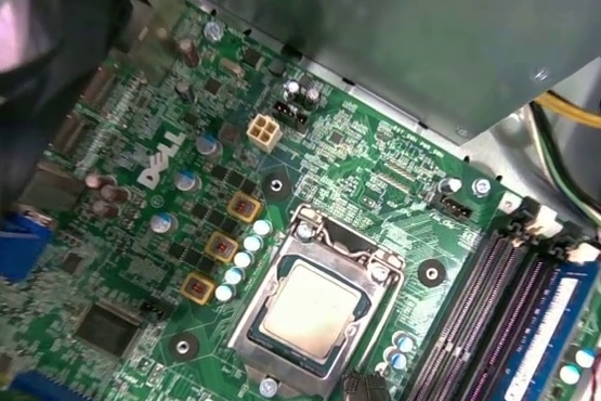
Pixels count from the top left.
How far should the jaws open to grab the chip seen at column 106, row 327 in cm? about 2.2 cm
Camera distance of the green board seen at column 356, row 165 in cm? about 18.3 cm
